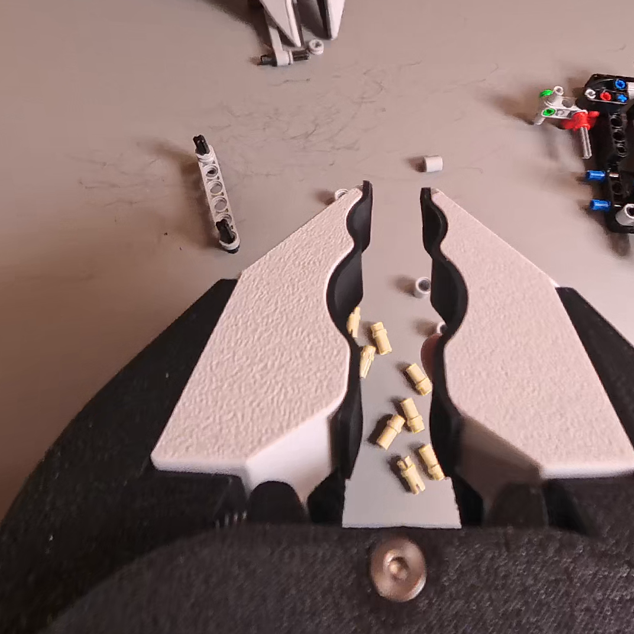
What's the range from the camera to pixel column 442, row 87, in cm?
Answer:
22.4 cm
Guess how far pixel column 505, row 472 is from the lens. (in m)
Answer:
0.068 m
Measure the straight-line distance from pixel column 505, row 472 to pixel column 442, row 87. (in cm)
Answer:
21.4 cm
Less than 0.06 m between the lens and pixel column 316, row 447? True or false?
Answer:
false
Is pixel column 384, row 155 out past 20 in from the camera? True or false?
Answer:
false
